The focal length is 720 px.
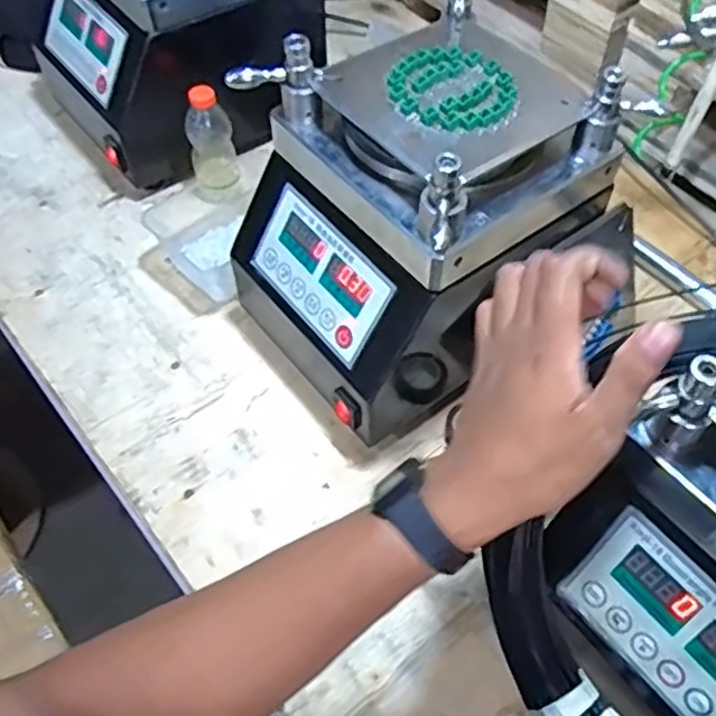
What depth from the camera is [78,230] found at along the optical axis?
0.878 metres

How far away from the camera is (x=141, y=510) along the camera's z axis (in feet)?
2.177

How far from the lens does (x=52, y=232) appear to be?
877mm

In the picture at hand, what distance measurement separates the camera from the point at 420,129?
1.801 ft

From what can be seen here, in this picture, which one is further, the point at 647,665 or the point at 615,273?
the point at 647,665

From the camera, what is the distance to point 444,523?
35.6cm

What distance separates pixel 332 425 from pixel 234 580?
32.4 centimetres

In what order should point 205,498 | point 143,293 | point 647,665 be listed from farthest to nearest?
point 143,293, point 205,498, point 647,665

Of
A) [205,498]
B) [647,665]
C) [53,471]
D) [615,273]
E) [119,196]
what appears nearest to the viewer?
[615,273]

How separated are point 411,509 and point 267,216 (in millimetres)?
389

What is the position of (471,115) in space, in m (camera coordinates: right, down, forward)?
(0.088, -0.186, 0.548)

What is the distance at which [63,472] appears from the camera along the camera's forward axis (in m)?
1.497

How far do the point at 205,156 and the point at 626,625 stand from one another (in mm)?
676

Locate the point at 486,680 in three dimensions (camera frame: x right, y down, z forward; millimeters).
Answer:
(103, 256, 566)

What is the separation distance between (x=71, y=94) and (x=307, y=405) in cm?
53.7

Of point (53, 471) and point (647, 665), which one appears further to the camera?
point (53, 471)

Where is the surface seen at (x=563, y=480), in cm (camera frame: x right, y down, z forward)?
(9.9, 5.9, 33.7)

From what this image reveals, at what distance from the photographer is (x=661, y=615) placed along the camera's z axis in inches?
17.73

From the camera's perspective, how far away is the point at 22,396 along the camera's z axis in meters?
1.434

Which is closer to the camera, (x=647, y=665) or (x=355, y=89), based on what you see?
(x=647, y=665)

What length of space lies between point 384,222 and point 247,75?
0.550 ft

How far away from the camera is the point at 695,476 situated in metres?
0.406

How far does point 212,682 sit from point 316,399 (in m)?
0.388
